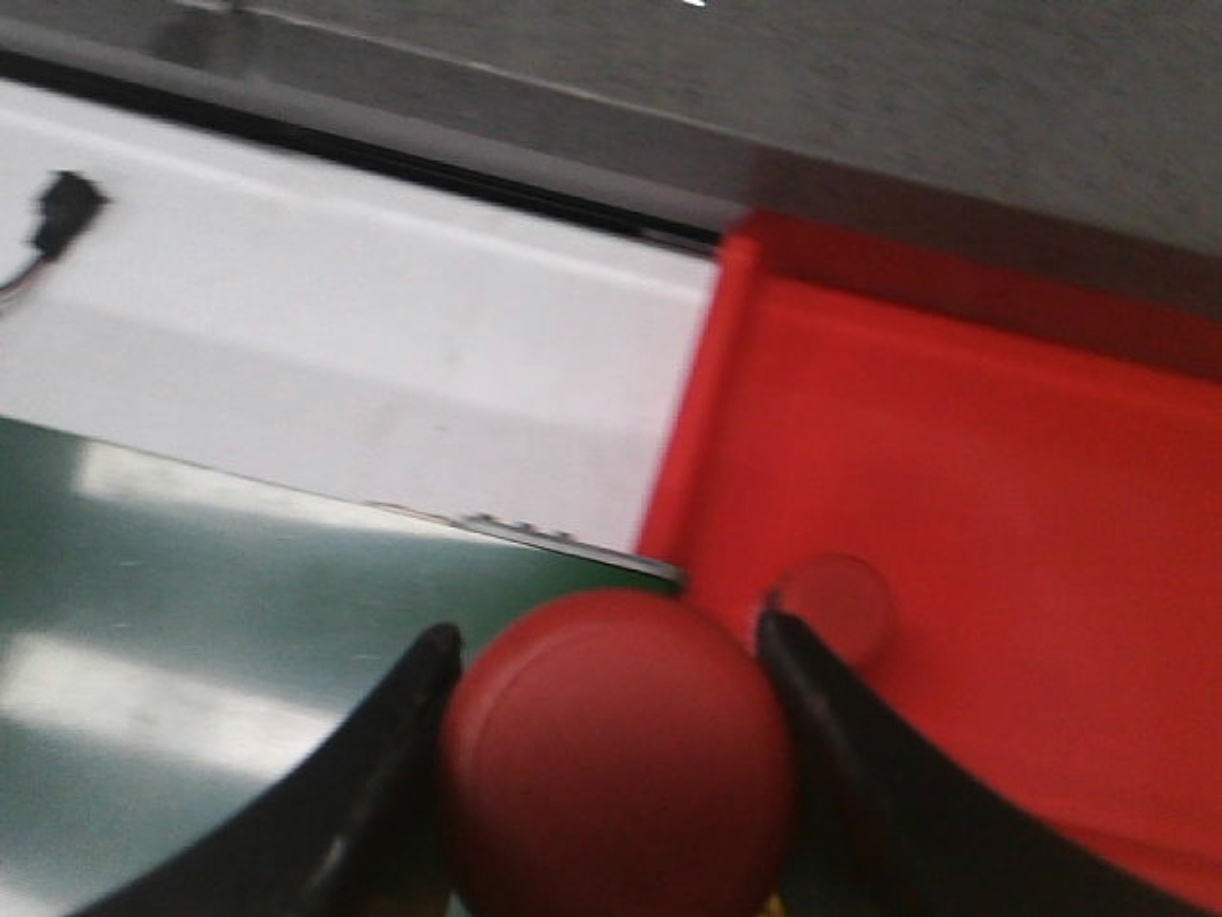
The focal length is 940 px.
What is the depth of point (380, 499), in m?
0.390
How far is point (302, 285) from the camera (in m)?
0.427
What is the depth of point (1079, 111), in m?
0.372
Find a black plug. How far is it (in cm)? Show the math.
Pixel: (69, 205)
Endpoints: (38, 249), (87, 180)
Apparent size = sqrt((87 - 38)^2 + (249 - 180)^2) = 85 px
Actual size: about 3.7 cm
Depth = focal length * actual size / apparent size = 940 * 3.7 / 85 = 40.9 cm
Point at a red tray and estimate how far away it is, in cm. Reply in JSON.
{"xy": [1028, 486], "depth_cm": 41.0}
